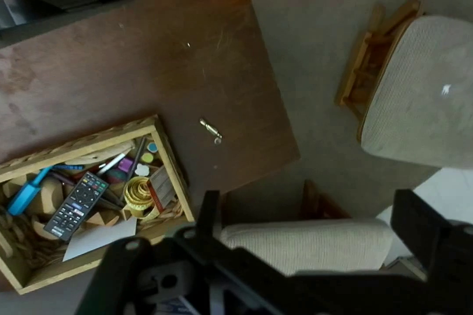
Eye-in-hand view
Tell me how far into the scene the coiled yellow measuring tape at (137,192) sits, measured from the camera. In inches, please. 24.3 in.
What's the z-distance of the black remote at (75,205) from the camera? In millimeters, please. 597 mm.
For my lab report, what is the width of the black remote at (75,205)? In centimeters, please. 5.1 cm.
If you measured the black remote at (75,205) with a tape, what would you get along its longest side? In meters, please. 0.136 m.
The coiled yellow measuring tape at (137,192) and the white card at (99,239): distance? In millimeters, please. 107 mm.
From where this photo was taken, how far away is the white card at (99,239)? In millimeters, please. 595 mm.
